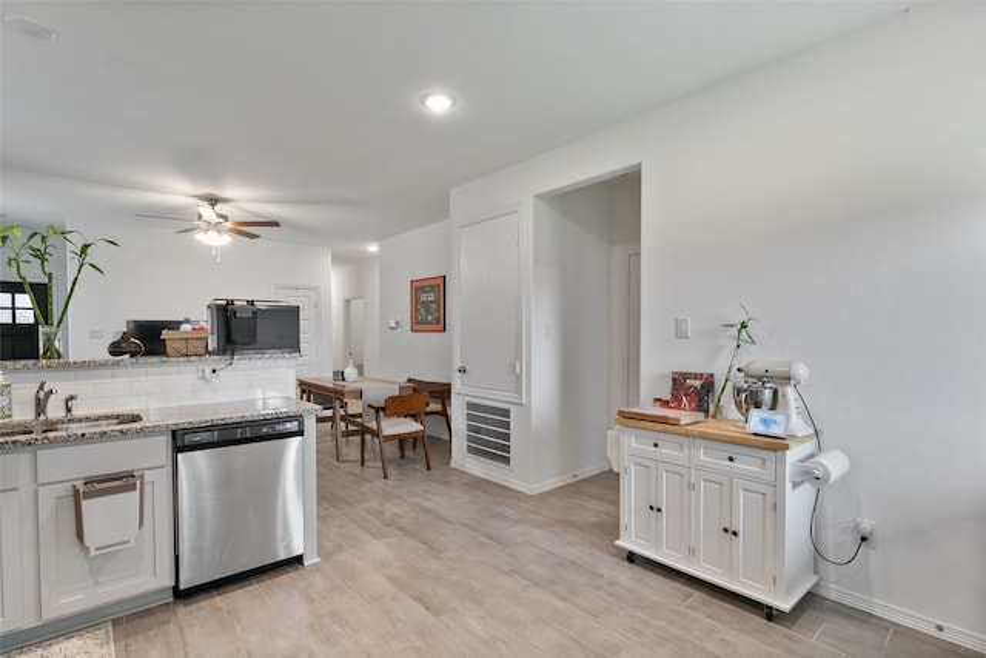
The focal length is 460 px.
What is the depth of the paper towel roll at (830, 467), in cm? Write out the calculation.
Opposite edges: (810, 477), (846, 454)
Real span ≈ 18.5 cm
Apparent span = √((846 − 810)² + (477 − 454)²) = 43 px
Distance = focal length × real span ÷ apparent span = 460 × 18.5 ÷ 43 = 197.9 cm
